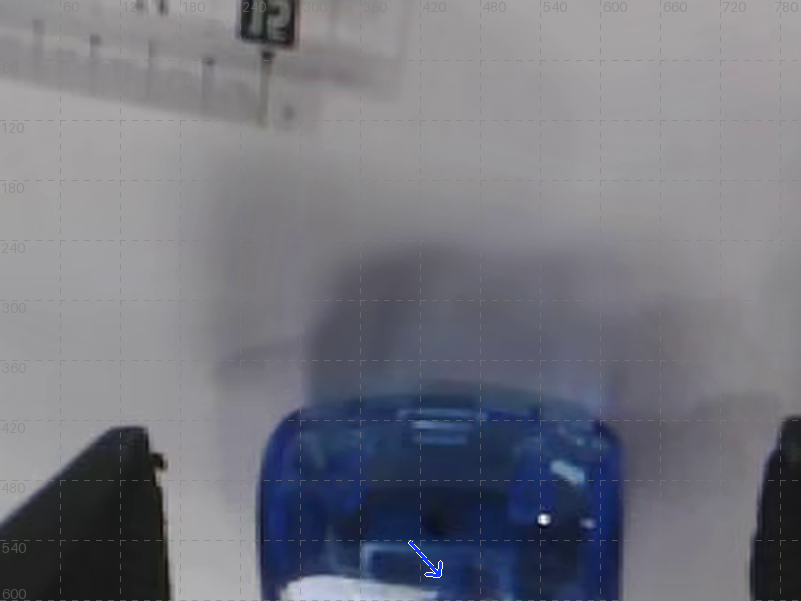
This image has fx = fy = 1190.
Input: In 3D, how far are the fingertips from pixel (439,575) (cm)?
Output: 1.1 cm
